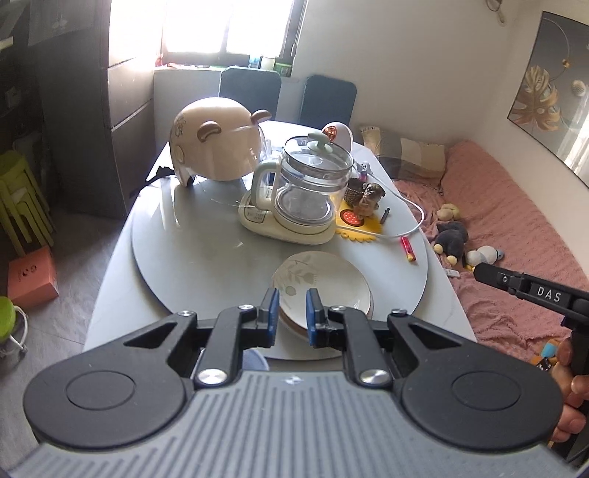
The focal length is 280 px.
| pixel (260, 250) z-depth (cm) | 61.0 |
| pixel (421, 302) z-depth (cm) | 61.3 |
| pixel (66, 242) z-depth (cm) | 135.2 |
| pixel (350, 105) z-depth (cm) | 171.1 |
